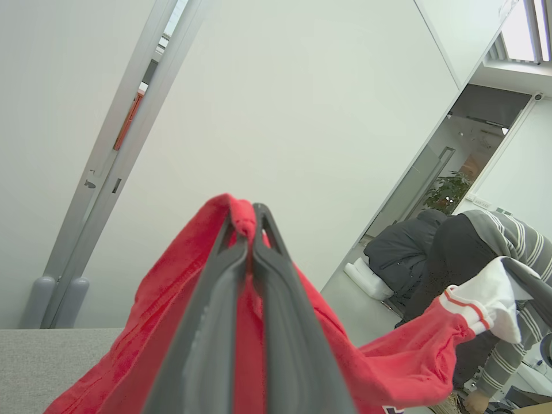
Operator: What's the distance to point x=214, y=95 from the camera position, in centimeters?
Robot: Approximately 55.4 cm
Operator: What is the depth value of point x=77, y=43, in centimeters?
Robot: Approximately 38.4 cm
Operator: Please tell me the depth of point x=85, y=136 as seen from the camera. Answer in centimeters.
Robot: Approximately 46.0 cm
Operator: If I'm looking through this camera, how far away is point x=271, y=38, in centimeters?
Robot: Approximately 56.1 cm
